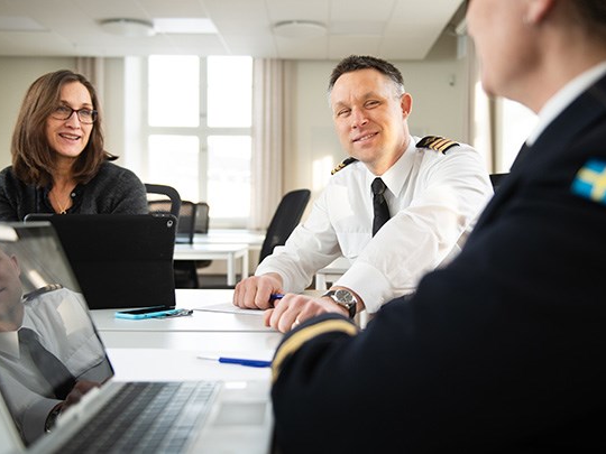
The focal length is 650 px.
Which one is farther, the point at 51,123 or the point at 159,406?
the point at 51,123

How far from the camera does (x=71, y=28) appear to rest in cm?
708

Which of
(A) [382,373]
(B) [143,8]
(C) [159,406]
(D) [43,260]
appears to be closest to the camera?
(A) [382,373]

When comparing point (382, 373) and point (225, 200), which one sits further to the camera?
point (225, 200)

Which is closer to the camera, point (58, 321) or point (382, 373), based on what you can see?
point (382, 373)

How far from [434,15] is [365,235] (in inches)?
198

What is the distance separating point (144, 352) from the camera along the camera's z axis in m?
1.10

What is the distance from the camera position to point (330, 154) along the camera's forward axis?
8524 millimetres

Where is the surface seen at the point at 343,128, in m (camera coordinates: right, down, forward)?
(0.13, -0.32, 2.12)

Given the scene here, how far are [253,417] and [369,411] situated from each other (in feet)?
0.62

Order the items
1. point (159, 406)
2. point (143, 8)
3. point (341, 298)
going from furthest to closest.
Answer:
point (143, 8)
point (341, 298)
point (159, 406)

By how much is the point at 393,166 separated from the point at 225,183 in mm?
6840

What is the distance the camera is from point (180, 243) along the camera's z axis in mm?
4555

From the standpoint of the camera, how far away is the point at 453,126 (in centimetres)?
839

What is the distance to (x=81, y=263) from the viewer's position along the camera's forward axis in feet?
4.76

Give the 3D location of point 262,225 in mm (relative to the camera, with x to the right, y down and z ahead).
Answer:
(-532, -15, 8465)

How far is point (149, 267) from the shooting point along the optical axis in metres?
1.50

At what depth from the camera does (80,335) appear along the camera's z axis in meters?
0.88

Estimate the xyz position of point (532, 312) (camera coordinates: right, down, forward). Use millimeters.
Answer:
(178, 66, 499)

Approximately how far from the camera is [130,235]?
1436 mm

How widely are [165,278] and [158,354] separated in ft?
1.51

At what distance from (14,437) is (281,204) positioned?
284 centimetres

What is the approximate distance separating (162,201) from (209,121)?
3526 millimetres
